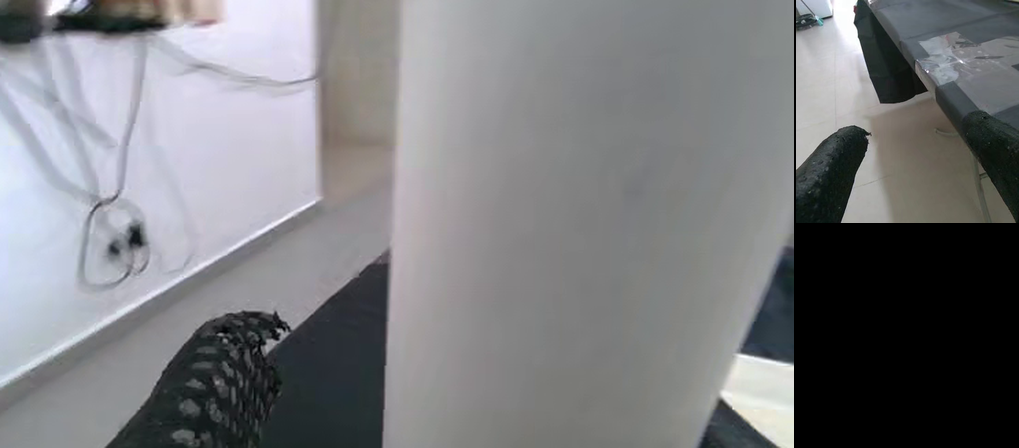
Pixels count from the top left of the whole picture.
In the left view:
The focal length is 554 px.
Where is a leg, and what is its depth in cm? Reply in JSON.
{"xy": [564, 285], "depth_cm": 4.8}
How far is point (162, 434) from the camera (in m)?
0.063
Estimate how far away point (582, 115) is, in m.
0.042
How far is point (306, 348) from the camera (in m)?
0.442
